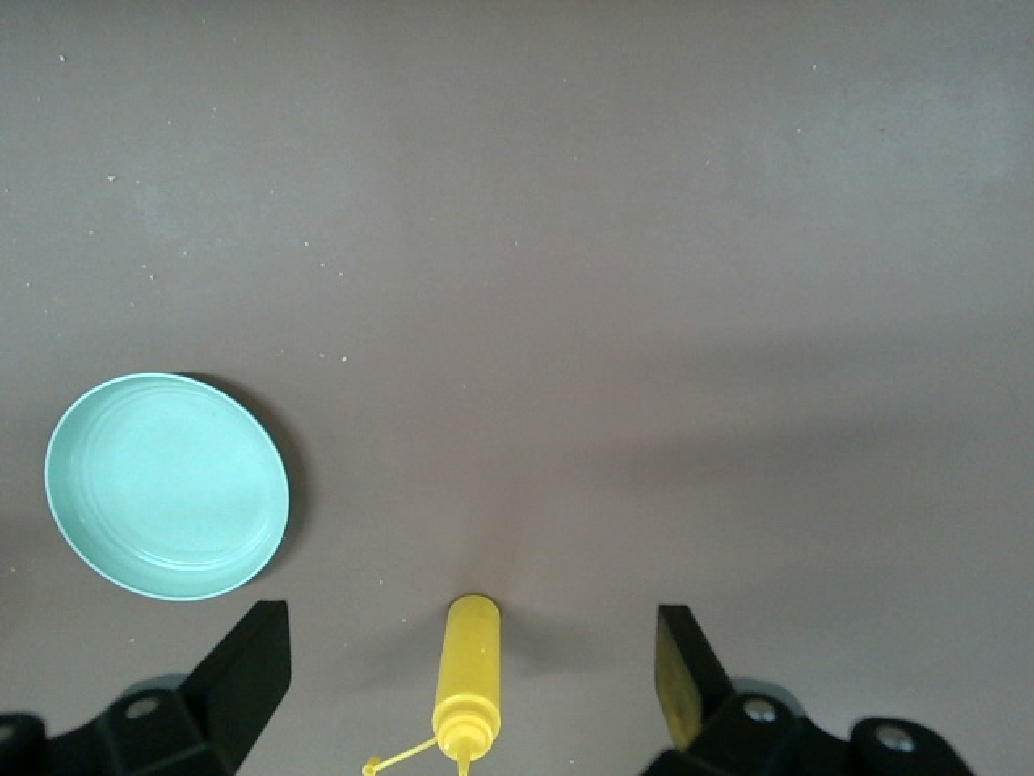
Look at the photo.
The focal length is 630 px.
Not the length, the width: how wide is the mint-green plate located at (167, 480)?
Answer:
About 20cm, judging by the image.
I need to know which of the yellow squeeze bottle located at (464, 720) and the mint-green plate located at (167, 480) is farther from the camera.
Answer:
The mint-green plate is further.
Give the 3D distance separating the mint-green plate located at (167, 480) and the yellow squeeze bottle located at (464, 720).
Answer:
About 32cm.
